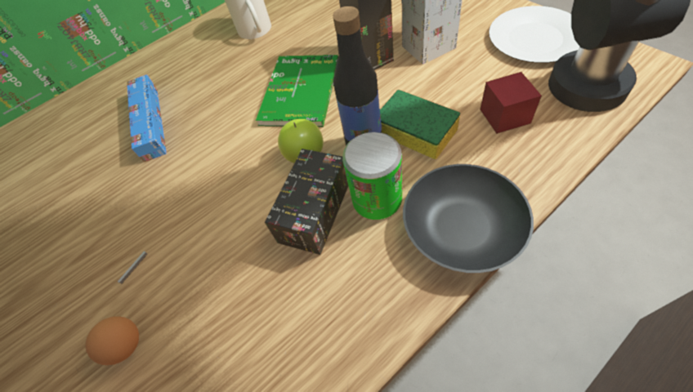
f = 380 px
Length of the straight line joining the bowl @ column 468, row 218 and the box @ column 145, row 119? (Unit: cm)
Approximately 57.0 cm.
I need the actual distance from the surface at column 298, row 124 to the cube @ column 509, row 102, not the on-screen one. (Unit: cm)
Approximately 31.4 cm.
Given the cube @ column 509, row 102 and the box @ column 145, row 119, return the one farther from the camera.
The box.
Taking the bowl @ column 468, row 218 as the reference, how far behind it is the surface at column 311, row 106 in depth? (Unit: cm)
Approximately 14.8 cm.
quick q: the surface at column 298, row 124 under 30 cm from the cam?
Nope.
Is the surface at column 669, row 101 nearer than 80 cm to the camera or not?
Nope.
How much distance separates the camera from the surface at column 422, row 117? (Unit: cm)
Approximately 59.5 cm.
